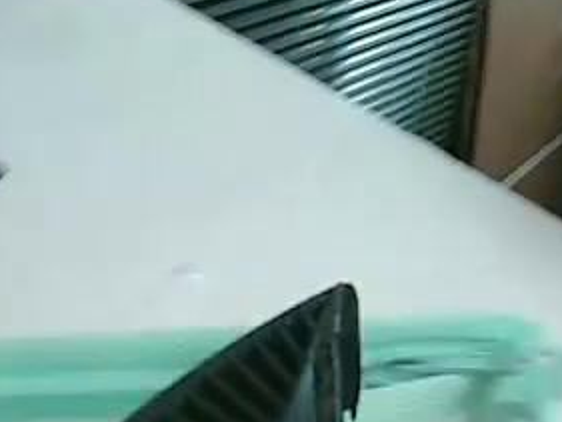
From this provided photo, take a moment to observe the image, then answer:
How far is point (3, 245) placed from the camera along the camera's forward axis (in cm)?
50.6

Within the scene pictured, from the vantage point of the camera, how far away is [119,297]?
0.48 m

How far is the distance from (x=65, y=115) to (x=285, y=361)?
0.52 metres

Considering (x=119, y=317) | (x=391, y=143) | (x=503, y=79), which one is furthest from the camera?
(x=503, y=79)

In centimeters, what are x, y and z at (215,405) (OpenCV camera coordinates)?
(-0.7, 2.2, 10.4)

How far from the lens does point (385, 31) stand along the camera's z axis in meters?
1.14

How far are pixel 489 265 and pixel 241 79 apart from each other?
0.24 metres

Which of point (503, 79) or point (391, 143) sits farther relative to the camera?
point (503, 79)

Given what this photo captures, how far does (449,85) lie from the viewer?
1297 mm

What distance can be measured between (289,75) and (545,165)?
861mm

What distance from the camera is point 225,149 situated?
23.17 inches

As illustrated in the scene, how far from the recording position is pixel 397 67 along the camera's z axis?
1194 mm

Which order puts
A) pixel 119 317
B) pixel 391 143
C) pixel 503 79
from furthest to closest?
pixel 503 79 → pixel 391 143 → pixel 119 317

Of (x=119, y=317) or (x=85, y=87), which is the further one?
(x=85, y=87)

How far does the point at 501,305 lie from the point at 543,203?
104.4 cm

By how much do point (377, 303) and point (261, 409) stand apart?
1.261 ft

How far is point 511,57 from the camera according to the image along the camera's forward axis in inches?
46.76

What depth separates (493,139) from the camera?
1.24 m

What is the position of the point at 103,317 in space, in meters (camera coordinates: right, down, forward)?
(-0.087, 0.052, 0.468)

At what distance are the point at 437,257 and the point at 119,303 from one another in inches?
6.95

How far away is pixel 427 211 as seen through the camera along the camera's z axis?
550 mm

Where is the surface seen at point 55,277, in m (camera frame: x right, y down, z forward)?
(-0.114, 0.033, 0.490)
